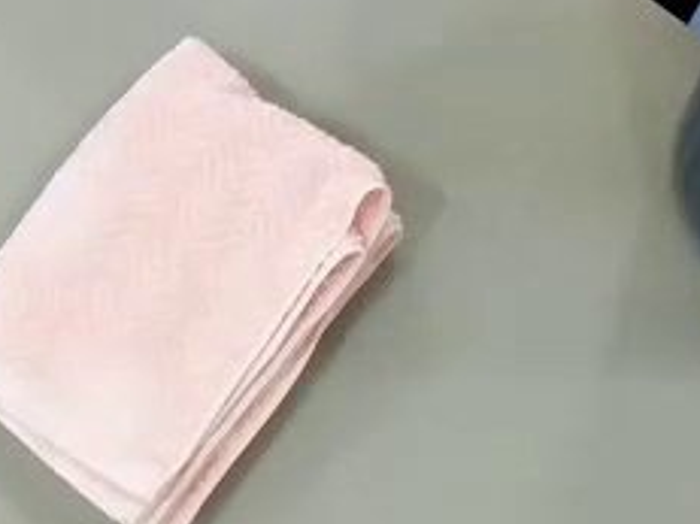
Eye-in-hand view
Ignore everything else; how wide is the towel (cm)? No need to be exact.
The towel is approximately 25cm in width.
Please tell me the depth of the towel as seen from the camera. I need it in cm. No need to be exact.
The towel is at a depth of 64cm.
